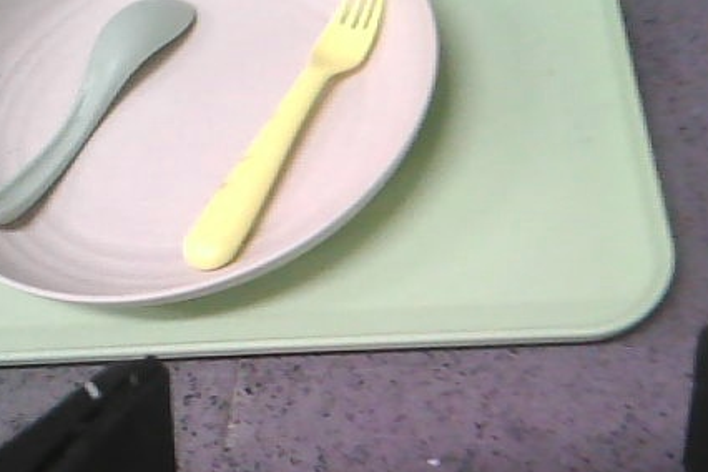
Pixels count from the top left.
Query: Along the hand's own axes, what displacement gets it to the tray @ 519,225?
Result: 38 millimetres to the right; 53 millimetres down; 194 millimetres forward.
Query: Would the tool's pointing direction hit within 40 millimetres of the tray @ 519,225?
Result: No.
